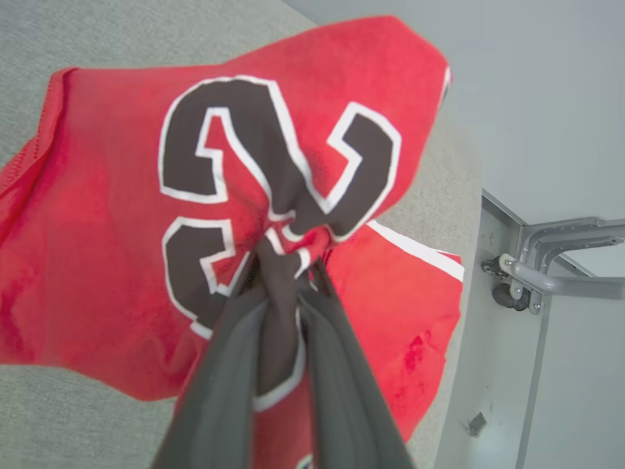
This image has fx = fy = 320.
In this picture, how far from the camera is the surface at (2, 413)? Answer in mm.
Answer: ~157 mm
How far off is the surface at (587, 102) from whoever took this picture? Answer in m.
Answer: ~0.550 m
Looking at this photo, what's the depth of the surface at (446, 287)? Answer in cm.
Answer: ~27.1 cm
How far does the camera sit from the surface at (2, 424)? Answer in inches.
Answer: ~6.2 in
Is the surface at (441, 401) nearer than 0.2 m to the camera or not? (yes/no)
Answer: No
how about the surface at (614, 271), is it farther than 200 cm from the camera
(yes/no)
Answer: No
